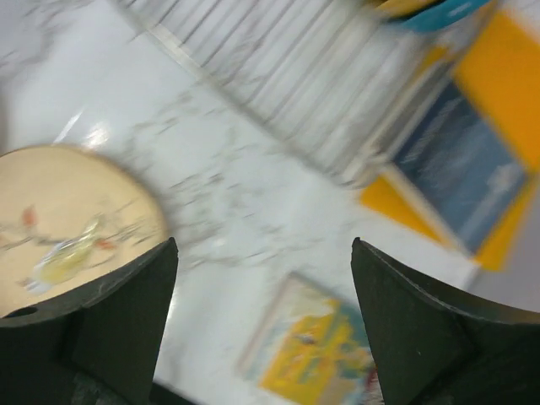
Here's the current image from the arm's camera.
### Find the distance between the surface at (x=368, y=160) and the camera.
40.6 centimetres

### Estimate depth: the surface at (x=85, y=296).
8.6 centimetres

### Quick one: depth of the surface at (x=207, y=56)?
36.6 centimetres

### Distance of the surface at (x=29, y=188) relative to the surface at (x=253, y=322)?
28.2 centimetres

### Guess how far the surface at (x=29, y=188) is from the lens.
33.4 centimetres

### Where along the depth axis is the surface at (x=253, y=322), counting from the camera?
39.1 centimetres

